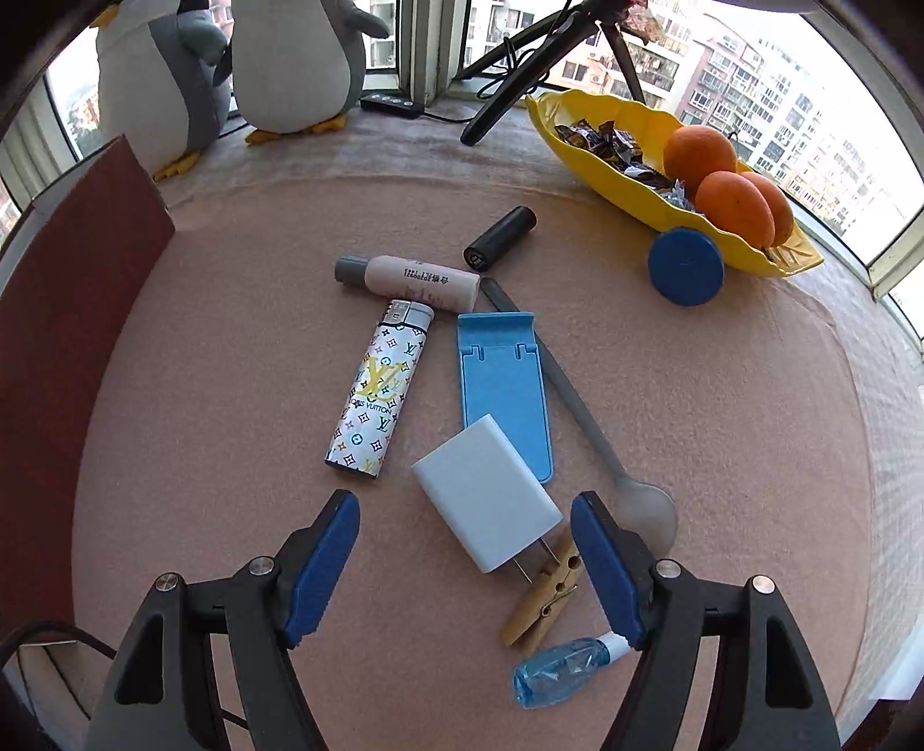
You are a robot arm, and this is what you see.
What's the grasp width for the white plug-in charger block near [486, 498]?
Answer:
~1.3 inches
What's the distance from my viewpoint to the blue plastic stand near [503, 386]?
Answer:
~6.0 inches
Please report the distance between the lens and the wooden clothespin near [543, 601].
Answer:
~4.6 inches
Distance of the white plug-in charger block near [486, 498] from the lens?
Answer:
~4.6 inches
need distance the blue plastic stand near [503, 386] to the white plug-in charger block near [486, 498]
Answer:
~2.1 inches
